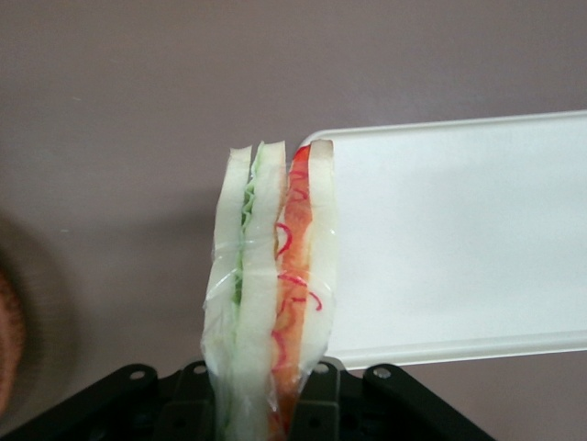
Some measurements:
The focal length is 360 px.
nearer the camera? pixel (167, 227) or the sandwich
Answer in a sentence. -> The sandwich is closer to the camera.
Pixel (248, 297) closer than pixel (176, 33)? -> Yep.
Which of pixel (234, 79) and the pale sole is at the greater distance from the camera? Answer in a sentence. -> I don't see any pale sole in this image.
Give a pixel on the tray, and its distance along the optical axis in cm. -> (459, 239), 39.3 cm
